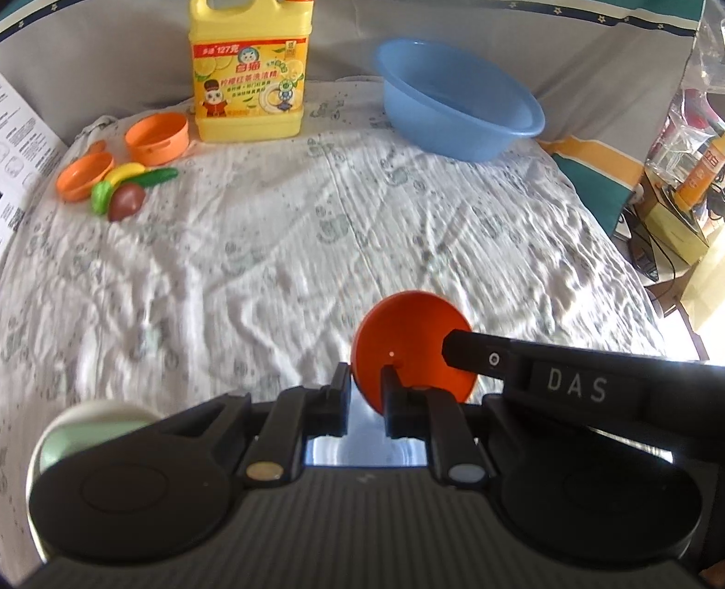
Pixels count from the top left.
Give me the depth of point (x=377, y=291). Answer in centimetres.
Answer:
31.3 cm.
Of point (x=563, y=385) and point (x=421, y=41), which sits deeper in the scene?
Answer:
Point (x=421, y=41).
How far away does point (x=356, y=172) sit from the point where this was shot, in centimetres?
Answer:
40.6 cm.
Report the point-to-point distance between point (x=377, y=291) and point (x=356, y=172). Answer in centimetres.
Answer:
17.5 cm.
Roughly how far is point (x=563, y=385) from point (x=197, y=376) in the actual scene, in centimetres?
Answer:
24.6 cm.
